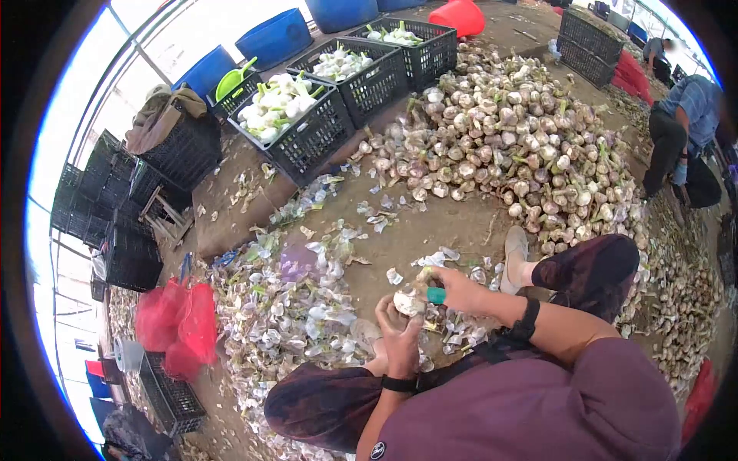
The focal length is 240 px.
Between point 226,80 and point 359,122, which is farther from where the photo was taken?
point 226,80

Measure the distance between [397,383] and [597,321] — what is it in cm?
32.7

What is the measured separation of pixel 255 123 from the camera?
605 millimetres

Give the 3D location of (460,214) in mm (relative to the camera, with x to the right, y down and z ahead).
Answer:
(242, -71, 788)

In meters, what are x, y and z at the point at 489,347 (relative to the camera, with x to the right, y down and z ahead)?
(0.166, 0.187, 0.339)

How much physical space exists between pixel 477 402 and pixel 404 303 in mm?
194

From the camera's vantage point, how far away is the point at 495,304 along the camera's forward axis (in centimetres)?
30.5

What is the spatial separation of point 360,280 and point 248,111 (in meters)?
0.730

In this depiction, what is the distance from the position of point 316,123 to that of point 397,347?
0.662 m

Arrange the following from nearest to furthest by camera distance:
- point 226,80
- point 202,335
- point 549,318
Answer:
1. point 549,318
2. point 202,335
3. point 226,80

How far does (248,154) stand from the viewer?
3.059 feet

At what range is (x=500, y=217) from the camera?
30.08 inches

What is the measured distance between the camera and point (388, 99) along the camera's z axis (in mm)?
818

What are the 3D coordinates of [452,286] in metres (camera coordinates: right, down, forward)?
(0.093, 0.075, 0.338)

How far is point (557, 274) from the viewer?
1.501 feet

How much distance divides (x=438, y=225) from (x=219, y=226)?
0.874 m

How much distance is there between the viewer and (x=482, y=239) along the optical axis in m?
0.747

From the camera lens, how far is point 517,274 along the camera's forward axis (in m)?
0.629

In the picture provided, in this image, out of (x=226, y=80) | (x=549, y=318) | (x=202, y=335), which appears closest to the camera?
(x=549, y=318)

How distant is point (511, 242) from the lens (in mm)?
698

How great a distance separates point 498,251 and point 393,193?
0.428 m

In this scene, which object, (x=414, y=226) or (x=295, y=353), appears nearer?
(x=295, y=353)
